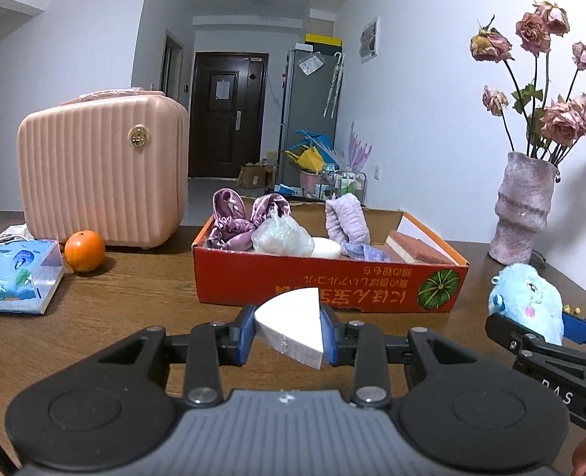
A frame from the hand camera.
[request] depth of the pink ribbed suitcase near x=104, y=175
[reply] Roughly 13.9 in
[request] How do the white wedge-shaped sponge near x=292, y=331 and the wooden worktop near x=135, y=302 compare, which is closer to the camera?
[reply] The white wedge-shaped sponge
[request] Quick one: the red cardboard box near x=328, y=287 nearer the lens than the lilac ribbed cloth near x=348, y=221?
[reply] Yes
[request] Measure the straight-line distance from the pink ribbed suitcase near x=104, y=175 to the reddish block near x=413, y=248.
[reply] Roughly 17.4 in
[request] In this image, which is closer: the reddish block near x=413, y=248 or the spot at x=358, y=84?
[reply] The reddish block near x=413, y=248
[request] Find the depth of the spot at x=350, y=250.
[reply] Roughly 16.0 in
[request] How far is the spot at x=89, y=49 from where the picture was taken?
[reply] Roughly 70.6 in
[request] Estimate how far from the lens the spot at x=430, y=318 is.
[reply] Roughly 12.9 in
